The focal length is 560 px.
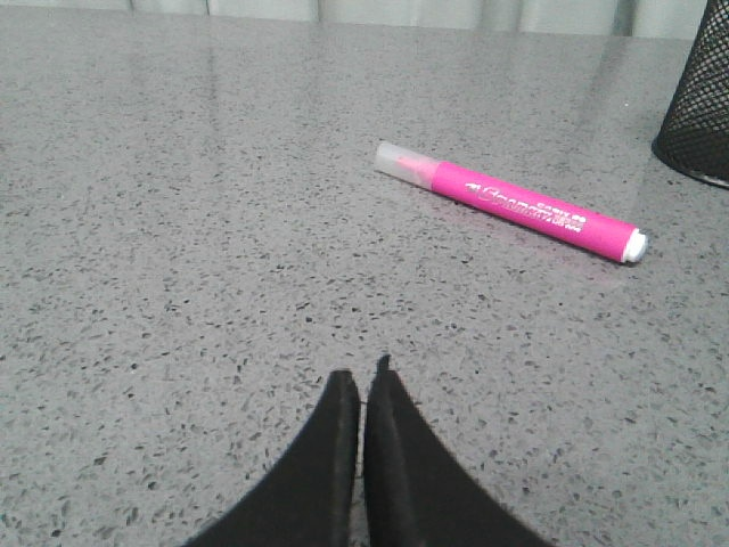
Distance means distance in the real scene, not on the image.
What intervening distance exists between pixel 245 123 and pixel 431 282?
18.1 cm

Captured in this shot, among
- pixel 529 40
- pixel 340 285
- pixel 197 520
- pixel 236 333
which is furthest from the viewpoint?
pixel 529 40

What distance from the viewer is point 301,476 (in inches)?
2.94

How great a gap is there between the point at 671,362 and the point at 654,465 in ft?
0.149

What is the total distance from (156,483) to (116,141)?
0.221 metres

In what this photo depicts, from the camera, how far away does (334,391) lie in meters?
0.101

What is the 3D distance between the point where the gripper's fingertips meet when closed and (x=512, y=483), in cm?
6.0

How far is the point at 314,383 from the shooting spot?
17.6 centimetres

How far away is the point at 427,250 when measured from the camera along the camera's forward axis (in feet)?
0.788

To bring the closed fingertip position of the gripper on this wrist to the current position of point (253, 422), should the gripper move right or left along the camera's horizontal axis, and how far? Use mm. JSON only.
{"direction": "left", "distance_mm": 32}

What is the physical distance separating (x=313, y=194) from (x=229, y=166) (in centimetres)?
5.2

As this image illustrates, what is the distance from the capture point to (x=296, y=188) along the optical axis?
0.279 metres

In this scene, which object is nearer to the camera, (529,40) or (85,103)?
(85,103)

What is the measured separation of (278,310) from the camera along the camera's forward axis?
20.3cm

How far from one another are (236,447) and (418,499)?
0.098 meters

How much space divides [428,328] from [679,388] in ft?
0.268

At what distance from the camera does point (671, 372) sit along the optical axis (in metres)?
0.187

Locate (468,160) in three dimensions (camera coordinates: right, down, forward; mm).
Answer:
(58, -51, 317)

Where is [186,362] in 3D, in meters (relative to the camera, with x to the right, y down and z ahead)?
(-0.057, 0.036, 0.181)

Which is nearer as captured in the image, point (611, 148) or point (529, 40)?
point (611, 148)

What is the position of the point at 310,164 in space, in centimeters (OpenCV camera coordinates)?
(-2.9, -4.6, 30.1)

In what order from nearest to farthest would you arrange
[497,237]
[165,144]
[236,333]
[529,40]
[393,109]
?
[236,333], [497,237], [165,144], [393,109], [529,40]

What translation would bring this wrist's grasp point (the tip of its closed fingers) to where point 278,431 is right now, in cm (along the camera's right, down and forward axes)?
(-2.4, 1.8, 4.5)

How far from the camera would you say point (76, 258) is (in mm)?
224

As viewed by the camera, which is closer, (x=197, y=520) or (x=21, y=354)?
(x=197, y=520)

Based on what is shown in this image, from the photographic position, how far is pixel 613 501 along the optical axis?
148mm

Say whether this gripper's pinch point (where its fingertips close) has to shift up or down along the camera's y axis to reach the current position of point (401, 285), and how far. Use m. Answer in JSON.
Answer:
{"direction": "up", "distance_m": 0.020}
